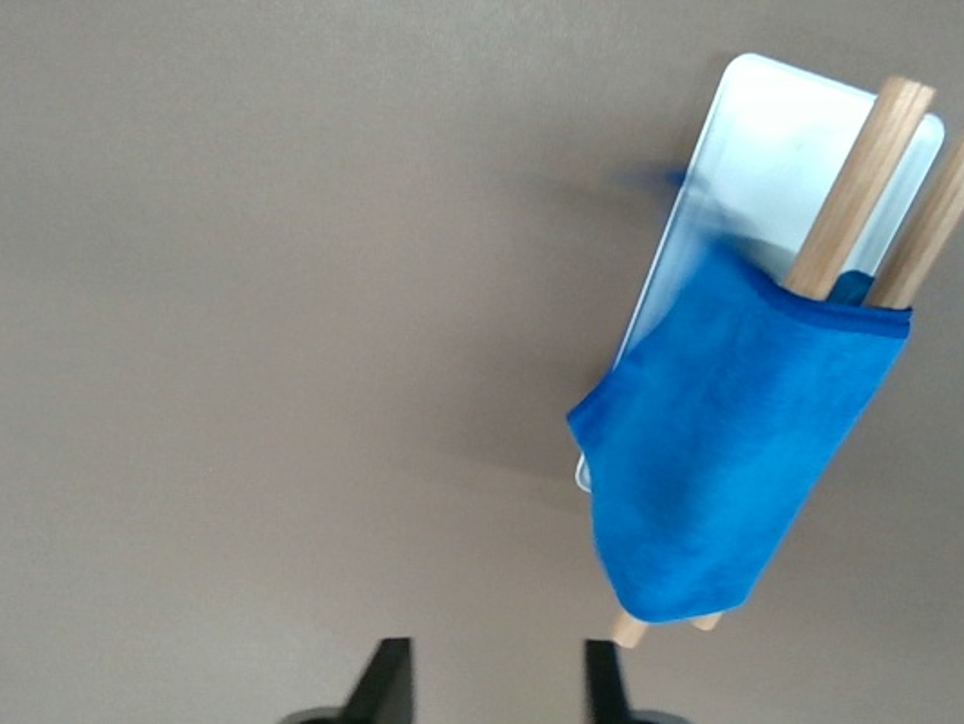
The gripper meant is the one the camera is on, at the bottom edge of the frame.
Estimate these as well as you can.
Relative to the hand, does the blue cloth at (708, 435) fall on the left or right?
Right
